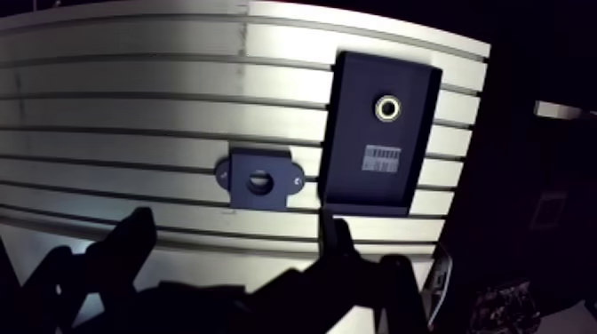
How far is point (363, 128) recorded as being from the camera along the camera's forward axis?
16.83 inches

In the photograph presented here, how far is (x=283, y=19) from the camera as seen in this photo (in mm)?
374

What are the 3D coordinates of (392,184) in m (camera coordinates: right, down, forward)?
(0.136, 0.011, 0.463)

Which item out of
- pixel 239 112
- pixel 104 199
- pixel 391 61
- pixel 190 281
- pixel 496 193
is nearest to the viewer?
pixel 391 61

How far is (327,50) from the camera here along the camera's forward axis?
0.389m

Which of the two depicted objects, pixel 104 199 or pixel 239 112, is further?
pixel 104 199

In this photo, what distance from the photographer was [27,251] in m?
0.476

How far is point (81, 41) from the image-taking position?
355 mm

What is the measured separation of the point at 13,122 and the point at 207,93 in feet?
1.082

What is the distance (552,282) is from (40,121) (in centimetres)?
301.3

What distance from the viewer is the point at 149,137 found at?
1.382 feet

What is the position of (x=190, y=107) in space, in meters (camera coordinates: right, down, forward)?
(-0.131, -0.087, 0.408)

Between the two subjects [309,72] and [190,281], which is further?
[190,281]

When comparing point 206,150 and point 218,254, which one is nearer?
point 206,150

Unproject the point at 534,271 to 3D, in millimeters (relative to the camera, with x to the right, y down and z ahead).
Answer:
(1709, 680, 1920)

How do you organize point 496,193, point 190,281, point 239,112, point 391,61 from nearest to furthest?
point 391,61 → point 239,112 → point 190,281 → point 496,193

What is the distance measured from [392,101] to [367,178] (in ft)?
0.366

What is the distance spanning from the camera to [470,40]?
388mm

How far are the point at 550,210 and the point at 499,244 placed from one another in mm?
432

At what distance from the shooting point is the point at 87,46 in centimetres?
35.9

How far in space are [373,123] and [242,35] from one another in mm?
198

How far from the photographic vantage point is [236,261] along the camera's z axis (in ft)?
1.650

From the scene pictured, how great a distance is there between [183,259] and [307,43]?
36.0cm
